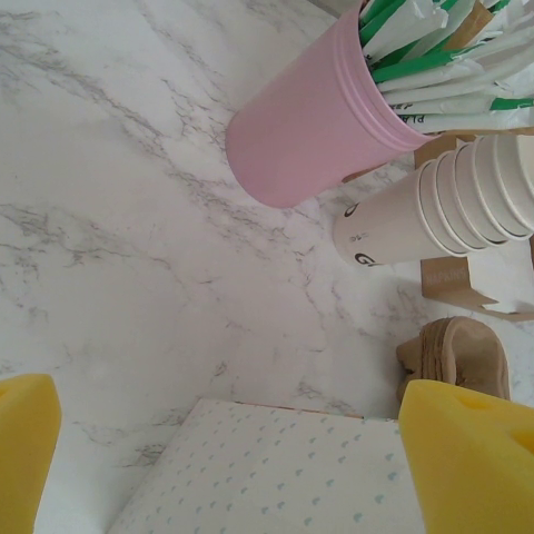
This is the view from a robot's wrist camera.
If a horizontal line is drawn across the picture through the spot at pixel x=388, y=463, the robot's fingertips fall above it.
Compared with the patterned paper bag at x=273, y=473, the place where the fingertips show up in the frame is higher.
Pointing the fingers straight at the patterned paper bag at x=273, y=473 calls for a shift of 20 millimeters right and 111 millimeters down.
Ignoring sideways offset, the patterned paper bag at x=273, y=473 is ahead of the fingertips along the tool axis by 61 millimeters.
